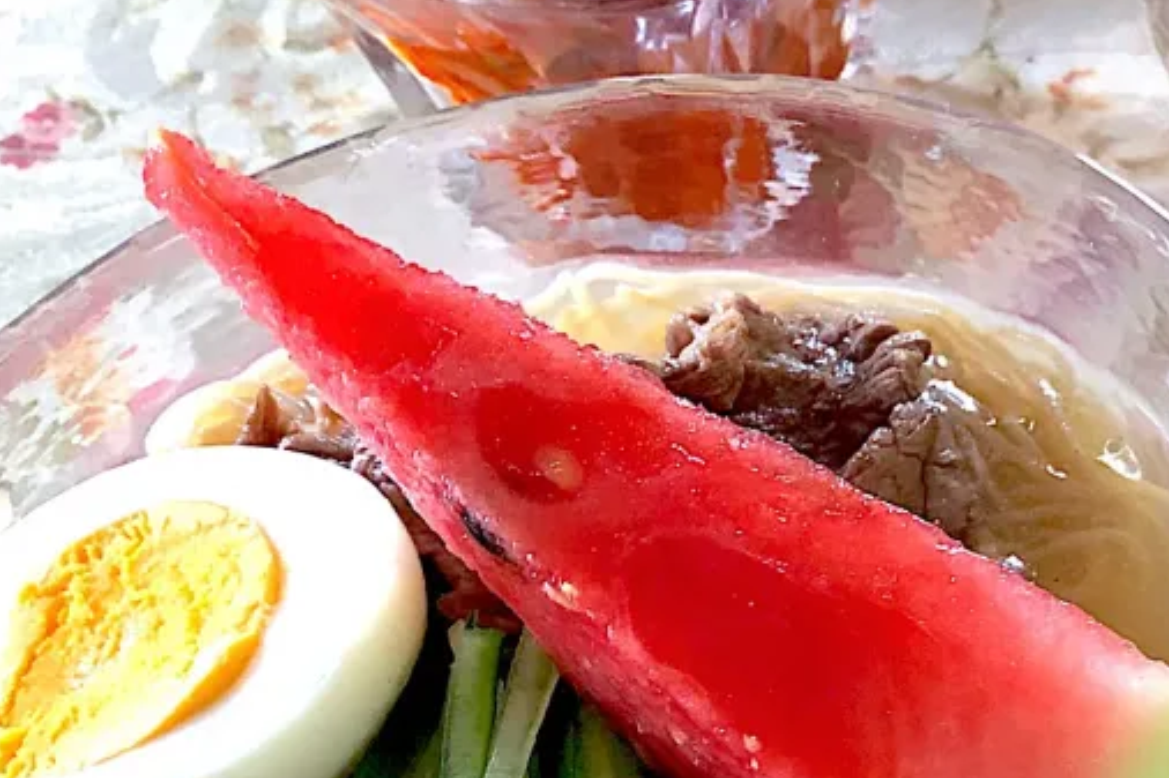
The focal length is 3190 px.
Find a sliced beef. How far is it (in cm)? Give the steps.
Location: (756, 389)
Endpoints: (243, 444), (978, 409)
Apparent span = √((978 − 243)² + (444 − 409)²) = 736 px
Actual span ≈ 8.8 cm
Distance = focal length × actual span ÷ apparent span = 3190 × 8.8 ÷ 736 = 38.1 cm
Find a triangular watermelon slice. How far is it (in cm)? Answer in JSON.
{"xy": [745, 608], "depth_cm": 33.2}
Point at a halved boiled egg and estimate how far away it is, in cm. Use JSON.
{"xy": [155, 668], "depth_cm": 36.1}
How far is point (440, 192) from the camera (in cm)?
40.8
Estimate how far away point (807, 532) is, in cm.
33.6
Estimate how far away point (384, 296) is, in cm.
34.0
